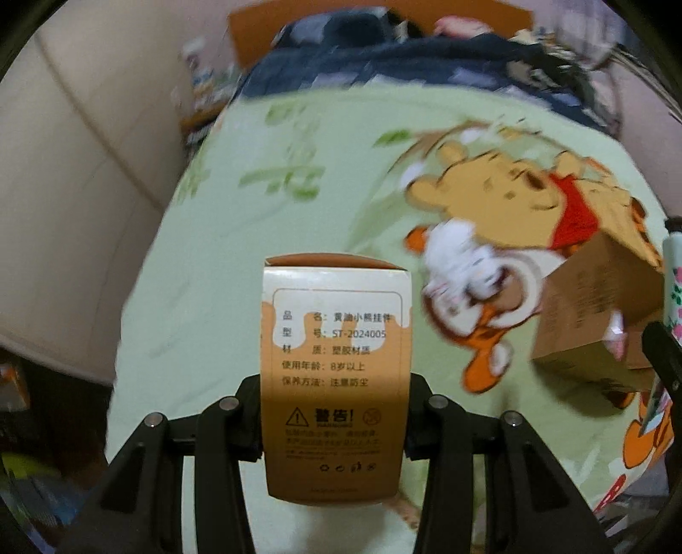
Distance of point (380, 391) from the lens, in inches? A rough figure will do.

3 inches

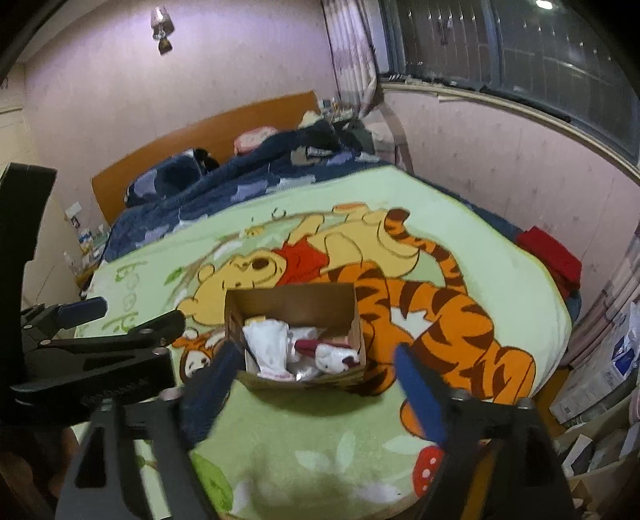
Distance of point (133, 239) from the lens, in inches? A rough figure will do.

42 inches

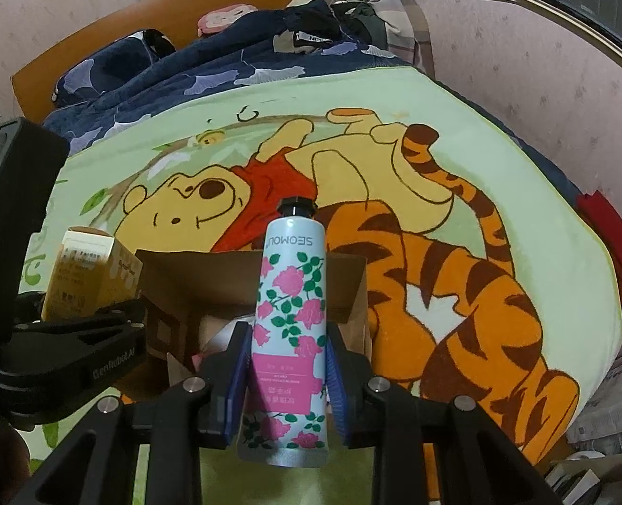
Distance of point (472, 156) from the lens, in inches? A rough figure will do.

23 inches

